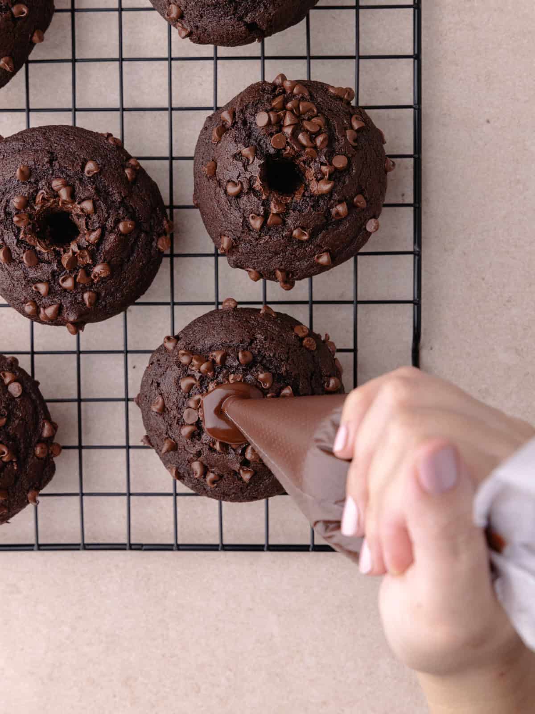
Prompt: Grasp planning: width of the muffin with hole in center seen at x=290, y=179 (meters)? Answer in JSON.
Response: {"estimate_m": 0.080}

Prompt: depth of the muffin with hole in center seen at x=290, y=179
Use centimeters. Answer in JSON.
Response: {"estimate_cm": 37.8}

